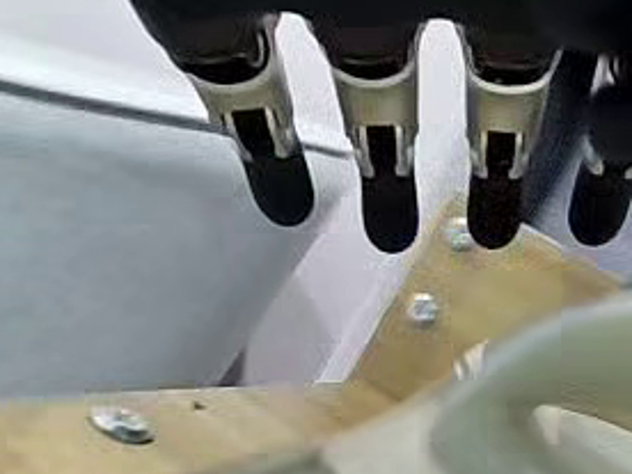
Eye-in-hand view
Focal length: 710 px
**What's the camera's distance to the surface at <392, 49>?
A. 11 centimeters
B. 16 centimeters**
B

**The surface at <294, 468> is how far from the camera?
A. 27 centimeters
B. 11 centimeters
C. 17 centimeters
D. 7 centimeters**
C

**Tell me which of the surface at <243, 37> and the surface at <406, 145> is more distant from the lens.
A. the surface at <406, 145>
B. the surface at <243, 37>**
A

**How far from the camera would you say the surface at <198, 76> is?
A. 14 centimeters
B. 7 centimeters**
A

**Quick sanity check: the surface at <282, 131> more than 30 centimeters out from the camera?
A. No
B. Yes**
A

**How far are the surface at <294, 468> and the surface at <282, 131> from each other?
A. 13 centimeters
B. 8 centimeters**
B

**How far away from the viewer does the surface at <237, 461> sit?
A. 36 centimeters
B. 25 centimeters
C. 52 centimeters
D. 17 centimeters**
D

